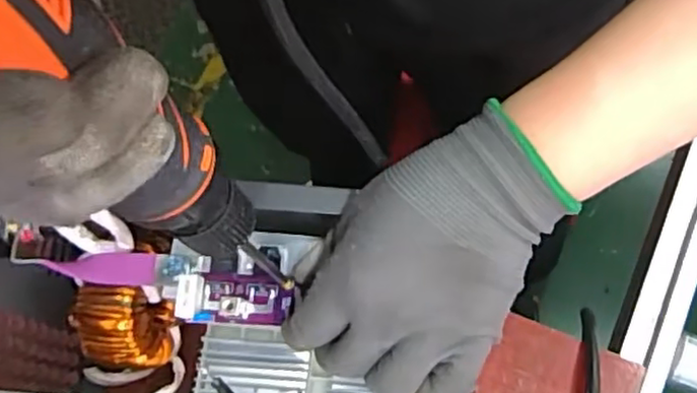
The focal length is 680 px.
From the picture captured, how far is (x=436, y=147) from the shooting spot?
31.1cm

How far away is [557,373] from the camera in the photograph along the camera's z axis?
44.6 cm

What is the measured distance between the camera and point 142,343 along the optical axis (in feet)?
1.38

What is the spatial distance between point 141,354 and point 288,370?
0.09 meters

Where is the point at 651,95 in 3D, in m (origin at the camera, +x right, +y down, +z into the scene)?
(0.124, -0.041, 0.266)

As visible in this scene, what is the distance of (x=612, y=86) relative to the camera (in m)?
0.27

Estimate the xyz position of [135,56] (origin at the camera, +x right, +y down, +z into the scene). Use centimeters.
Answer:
(-5.1, -3.4, 18.3)

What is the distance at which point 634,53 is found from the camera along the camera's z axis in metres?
0.27

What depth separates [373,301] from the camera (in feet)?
0.95

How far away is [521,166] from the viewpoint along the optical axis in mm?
285

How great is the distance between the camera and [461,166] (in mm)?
298

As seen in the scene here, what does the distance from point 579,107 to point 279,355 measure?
257 mm

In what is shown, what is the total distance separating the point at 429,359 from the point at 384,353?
0.02 m

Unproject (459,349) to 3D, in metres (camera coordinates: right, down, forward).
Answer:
(0.049, 0.068, 0.292)

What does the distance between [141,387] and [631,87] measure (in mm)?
389

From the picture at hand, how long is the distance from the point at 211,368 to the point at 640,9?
32.3cm

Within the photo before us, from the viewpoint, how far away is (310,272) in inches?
13.92

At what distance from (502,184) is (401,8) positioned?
18.4 centimetres
